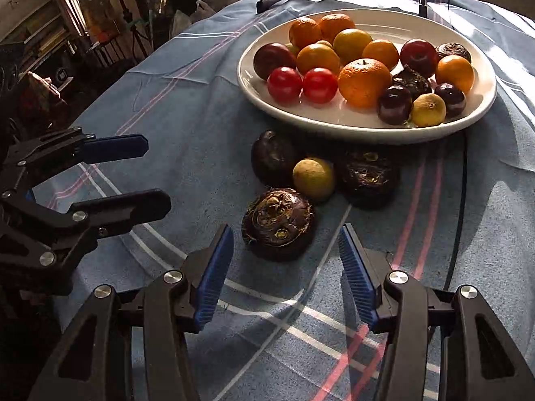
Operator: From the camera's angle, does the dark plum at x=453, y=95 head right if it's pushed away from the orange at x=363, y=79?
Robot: yes
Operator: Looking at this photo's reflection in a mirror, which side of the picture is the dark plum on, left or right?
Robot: left
